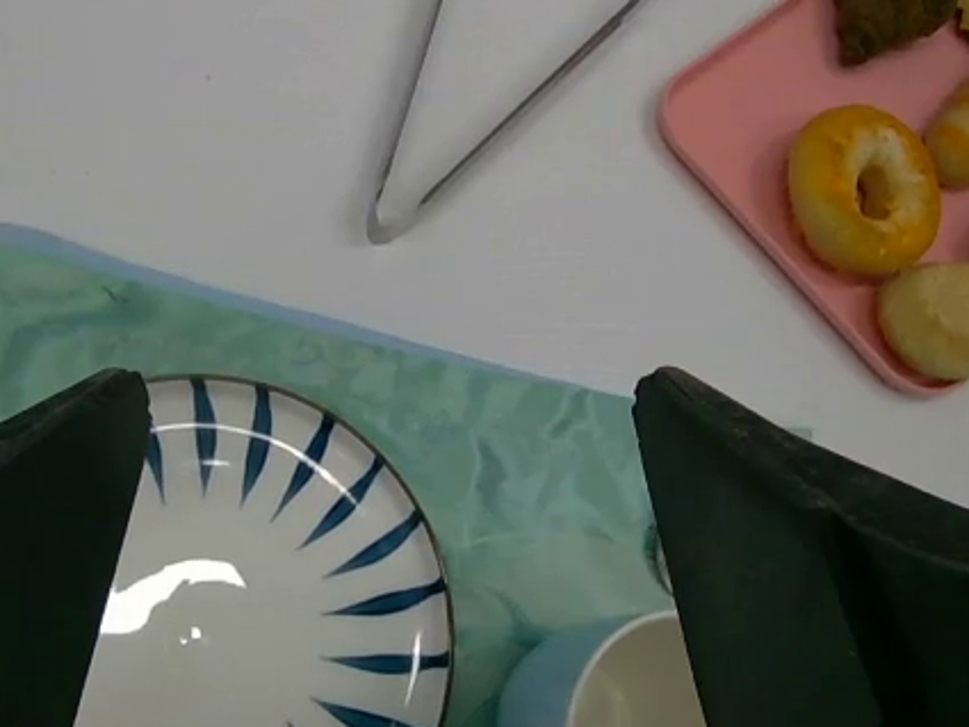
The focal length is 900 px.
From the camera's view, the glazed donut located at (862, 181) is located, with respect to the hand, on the right.
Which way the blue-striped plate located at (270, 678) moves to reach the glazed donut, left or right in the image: right.
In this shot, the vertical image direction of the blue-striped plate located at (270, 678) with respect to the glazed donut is down.
